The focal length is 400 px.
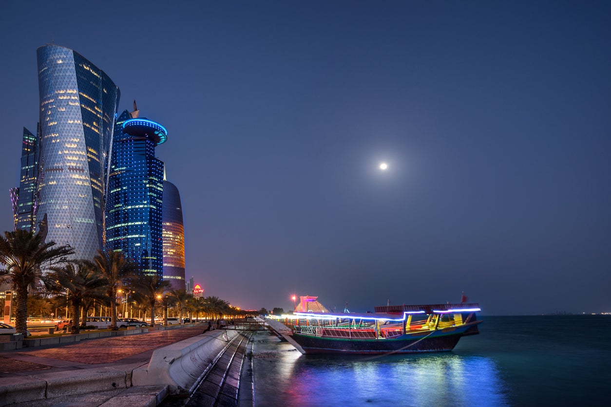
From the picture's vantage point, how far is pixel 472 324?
149ft

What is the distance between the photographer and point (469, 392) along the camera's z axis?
24.3 metres

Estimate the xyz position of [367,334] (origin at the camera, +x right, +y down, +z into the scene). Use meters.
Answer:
(7.65, 16.30, 49.62)

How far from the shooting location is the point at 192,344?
1319 centimetres

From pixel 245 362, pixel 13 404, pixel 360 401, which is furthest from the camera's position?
pixel 245 362

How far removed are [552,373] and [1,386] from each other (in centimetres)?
3990

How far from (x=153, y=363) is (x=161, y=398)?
1.06 m

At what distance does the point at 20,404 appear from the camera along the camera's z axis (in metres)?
7.71

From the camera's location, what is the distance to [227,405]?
12898 millimetres

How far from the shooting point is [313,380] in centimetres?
2661

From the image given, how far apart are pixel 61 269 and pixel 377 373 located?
28222 mm

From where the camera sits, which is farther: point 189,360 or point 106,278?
point 106,278

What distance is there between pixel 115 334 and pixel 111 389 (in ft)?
104

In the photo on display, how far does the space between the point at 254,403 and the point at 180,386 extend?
32.7 feet

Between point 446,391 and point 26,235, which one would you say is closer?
point 446,391

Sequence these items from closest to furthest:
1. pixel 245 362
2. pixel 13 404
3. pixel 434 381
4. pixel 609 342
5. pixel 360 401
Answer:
pixel 13 404 → pixel 360 401 → pixel 434 381 → pixel 245 362 → pixel 609 342

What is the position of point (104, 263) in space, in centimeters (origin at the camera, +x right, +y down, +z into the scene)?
(-2126, 637, 4228)

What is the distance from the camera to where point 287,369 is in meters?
31.8

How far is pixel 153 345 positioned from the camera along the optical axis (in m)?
22.3

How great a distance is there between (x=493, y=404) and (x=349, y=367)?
14281mm

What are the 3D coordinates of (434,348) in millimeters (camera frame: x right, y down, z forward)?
(14434, 16228, 44594)

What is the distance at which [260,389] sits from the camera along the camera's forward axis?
22281 mm

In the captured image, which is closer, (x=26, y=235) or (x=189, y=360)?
(x=189, y=360)
